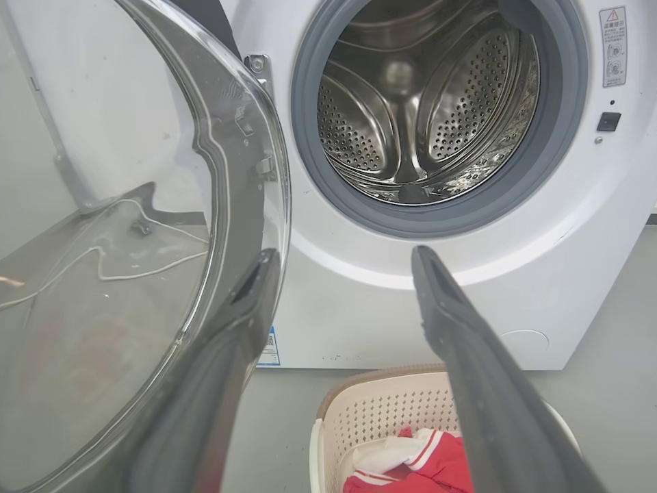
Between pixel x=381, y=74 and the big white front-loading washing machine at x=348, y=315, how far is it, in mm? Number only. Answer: 512
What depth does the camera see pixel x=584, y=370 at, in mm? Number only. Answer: 632
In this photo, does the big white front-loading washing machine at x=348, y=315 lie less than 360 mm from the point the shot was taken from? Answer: No
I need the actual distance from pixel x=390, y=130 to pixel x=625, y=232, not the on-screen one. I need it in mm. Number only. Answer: 496
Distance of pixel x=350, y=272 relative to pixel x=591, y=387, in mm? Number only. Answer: 533
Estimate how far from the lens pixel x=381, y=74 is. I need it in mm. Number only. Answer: 703
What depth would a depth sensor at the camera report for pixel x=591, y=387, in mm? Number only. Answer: 603
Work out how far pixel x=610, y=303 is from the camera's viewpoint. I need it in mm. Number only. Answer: 765
